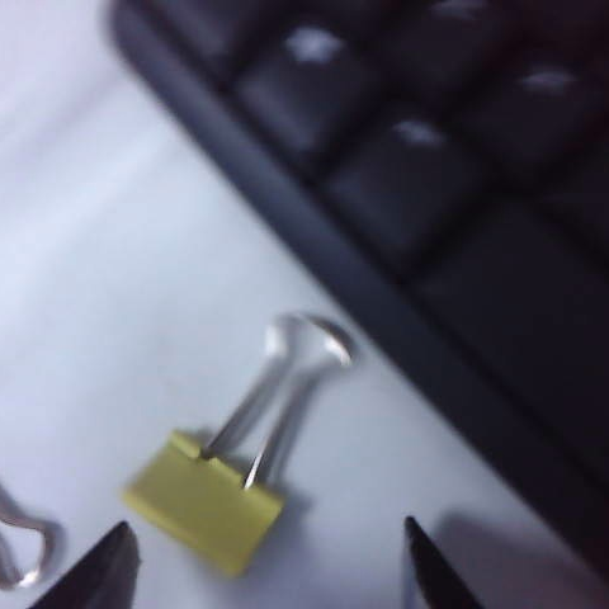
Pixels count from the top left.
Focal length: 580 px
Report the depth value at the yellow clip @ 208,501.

107 mm

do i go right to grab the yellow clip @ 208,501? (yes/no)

no

